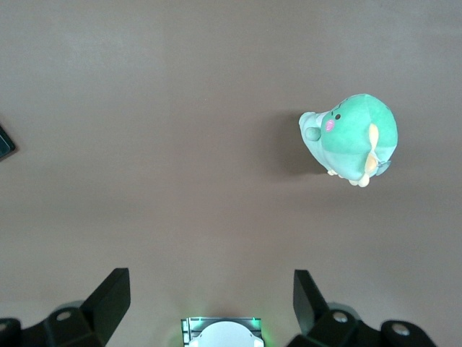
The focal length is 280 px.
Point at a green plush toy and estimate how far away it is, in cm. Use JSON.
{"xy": [351, 139], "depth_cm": 38.2}
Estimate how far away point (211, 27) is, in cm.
49.3
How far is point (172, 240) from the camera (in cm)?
62.2
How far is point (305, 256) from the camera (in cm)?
63.2
